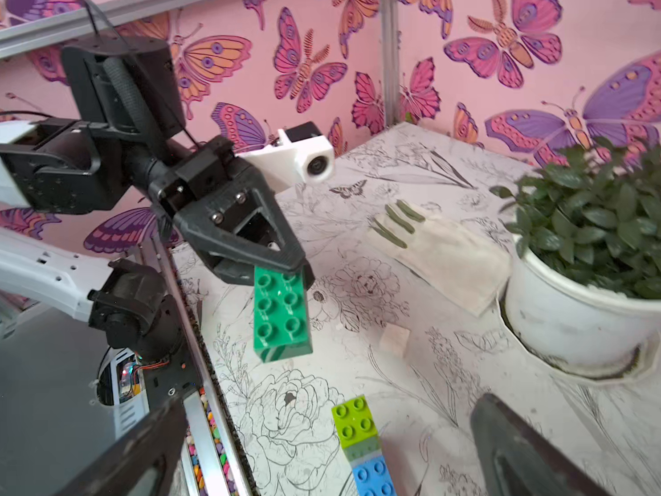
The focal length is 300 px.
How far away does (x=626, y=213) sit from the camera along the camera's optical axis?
25.3 centimetres

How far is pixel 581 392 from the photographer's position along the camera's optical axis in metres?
0.344

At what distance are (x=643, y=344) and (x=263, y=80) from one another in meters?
0.764

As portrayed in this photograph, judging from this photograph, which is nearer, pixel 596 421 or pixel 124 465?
pixel 124 465

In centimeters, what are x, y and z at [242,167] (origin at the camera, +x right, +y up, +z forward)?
(-6.5, 5.5, 21.8)

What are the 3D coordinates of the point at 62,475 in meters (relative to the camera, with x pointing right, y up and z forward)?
(-0.334, -0.264, 0.376)

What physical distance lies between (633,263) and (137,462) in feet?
1.212

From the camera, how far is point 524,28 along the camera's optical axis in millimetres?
557

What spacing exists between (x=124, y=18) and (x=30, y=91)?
0.632ft

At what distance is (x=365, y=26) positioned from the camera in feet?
2.473

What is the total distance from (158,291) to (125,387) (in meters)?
0.151

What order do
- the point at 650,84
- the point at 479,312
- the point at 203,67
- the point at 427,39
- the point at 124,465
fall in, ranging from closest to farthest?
the point at 124,465 → the point at 479,312 → the point at 650,84 → the point at 203,67 → the point at 427,39

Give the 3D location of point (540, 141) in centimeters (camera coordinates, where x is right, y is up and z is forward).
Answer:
(43.8, 20.7, 62.8)

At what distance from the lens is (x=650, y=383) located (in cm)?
33.8

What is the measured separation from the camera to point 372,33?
0.774m

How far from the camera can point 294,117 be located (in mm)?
759

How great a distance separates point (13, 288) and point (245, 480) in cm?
32.5

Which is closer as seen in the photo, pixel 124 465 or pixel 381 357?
pixel 124 465

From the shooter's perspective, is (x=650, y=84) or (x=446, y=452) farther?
(x=650, y=84)

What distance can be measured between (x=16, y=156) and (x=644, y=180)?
517mm

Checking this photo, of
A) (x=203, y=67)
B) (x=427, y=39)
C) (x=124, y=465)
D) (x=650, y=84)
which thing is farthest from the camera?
(x=427, y=39)

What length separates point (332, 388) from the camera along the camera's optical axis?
394mm

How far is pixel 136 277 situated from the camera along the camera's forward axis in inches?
15.83
